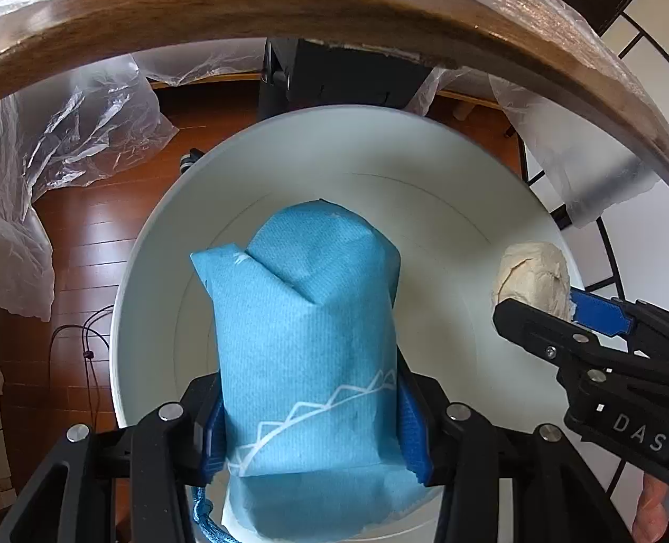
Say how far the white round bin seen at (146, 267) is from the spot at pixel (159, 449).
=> 90 millimetres
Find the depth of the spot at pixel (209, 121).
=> 974 millimetres
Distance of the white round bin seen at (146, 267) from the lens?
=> 125 millimetres
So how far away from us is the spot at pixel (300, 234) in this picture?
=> 108 millimetres
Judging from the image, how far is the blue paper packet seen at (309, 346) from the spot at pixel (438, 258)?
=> 200 millimetres
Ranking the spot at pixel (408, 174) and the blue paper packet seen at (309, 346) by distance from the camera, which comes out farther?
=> the spot at pixel (408, 174)
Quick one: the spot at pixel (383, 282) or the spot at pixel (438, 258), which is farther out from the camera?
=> the spot at pixel (438, 258)
